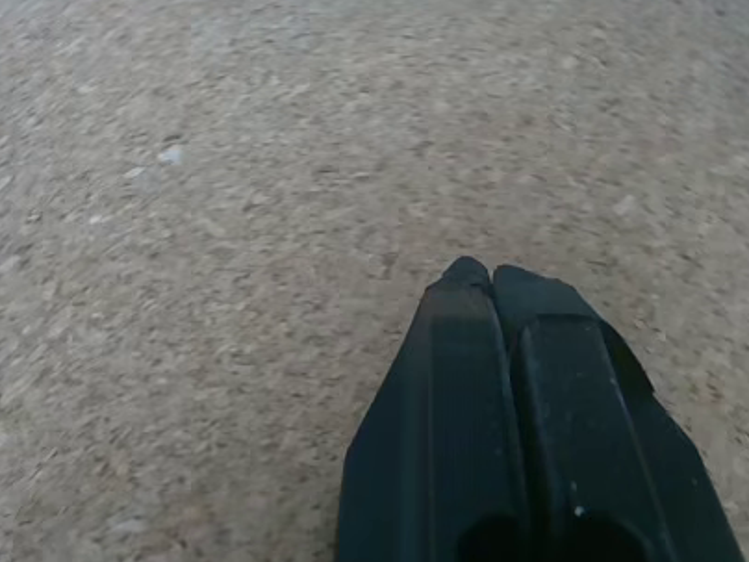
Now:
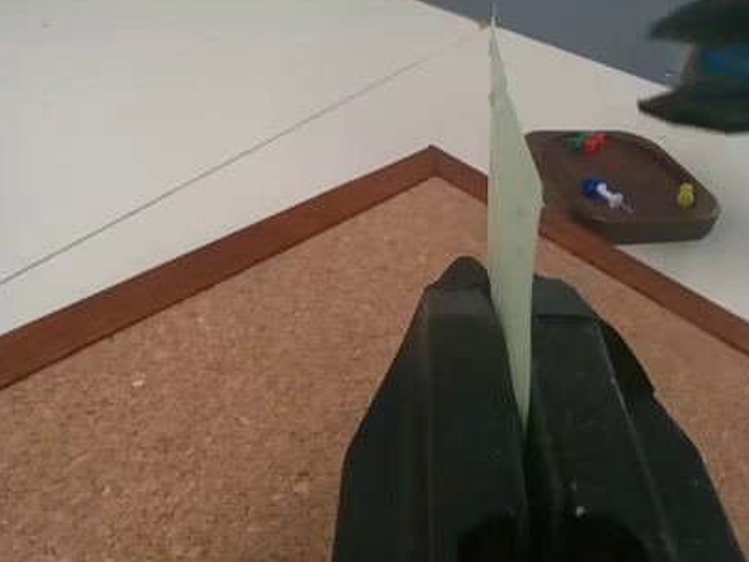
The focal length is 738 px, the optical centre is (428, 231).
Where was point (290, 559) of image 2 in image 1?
[152, 247]
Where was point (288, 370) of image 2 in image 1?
[149, 17]
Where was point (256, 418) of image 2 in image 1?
[102, 82]
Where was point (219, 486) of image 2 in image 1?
[46, 175]
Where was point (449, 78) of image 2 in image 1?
out of view
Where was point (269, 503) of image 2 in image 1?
[121, 182]
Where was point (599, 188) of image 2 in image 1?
out of view
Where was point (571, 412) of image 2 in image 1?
on the gripper
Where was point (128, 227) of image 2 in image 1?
out of view
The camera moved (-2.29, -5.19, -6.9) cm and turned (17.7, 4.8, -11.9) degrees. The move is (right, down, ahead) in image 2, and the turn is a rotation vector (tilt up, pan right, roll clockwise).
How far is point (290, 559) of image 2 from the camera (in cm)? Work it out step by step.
Same point in image 1: (152, 247)
Lens distortion: small
Corrected for the turn = (152, 247) rotated by (-17.7, -4.8, 11.9) degrees = (43, 417)
Disparity in x = 43 - 290 = -247 px
Pixels from centre = 43 - 428 = -385 px
Depth = (focal length · move right - pixels from centre · move ahead) / disparity = (738 · (-2.29) - (-385) · (-6.9)) / (-247) = (-1690.02 - 2656.5) / (-247) = -4346.52 / (-247) = 17.6 cm
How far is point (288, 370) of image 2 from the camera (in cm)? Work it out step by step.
Same point in image 1: (149, 17)
Lens distortion: small
Corrected for the turn = (149, 17) rotated by (-17.7, -4.8, 11.9) degrees = (119, 189)
Disparity in y = 189 - 370 = -181 px
Pixels from centre = 189 - 231 = -42 px
Depth = (focal length · move down - pixels from centre · move ahead) / disparity = (738 · (-5.19) - (-42) · (-6.9)) / (-181) = (-3830.22 - 289.8) / (-181) = -4120.02 / (-181) = 22.8 cm
